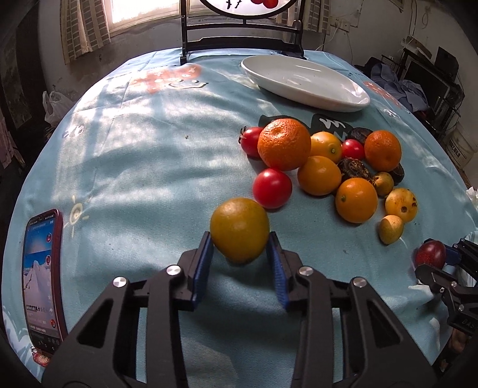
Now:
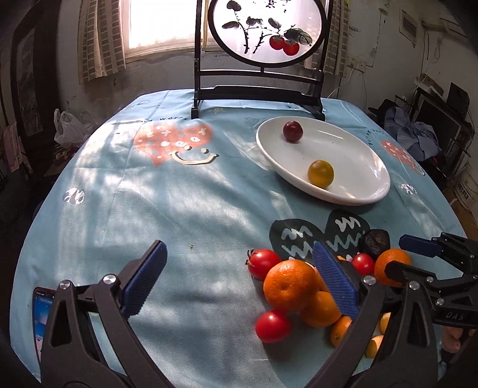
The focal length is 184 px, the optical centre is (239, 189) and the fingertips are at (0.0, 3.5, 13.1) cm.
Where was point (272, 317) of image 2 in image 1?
[269, 174]
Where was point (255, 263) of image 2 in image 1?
[247, 136]
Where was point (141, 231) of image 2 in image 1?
[139, 134]
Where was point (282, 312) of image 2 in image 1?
[279, 169]
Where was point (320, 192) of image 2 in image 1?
[301, 92]
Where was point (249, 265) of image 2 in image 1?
[241, 139]
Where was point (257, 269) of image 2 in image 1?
[249, 142]
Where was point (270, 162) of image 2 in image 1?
[254, 77]
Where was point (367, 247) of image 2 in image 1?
[354, 138]
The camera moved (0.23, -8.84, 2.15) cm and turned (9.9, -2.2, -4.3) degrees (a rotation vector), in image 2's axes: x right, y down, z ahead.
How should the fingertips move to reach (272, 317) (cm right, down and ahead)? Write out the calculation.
Match in image 1: (269, 174)
Lens distortion: too large to triangulate
Depth by eye ≈ 11.6 cm
Right of the camera ≈ 2.6 cm
Down from the camera ≈ 10.0 cm
Offset = (right, down, depth) - fingertips = (2.6, 10.0, 11.6) - (0.0, 3.5, 13.1) = (2.6, 6.5, -1.5) cm
Between the fingers? no
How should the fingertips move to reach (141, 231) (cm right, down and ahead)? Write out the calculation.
Match in image 1: (139, 134)
Lens distortion: too large to triangulate
Depth by eye ≈ 18.5 cm
Right of the camera ≈ -11.2 cm
Down from the camera ≈ 4.8 cm
Offset = (right, down, depth) - fingertips = (-11.2, 4.8, 18.5) - (0.0, 3.5, 13.1) = (-11.2, 1.3, 5.4) cm
Between the fingers? no
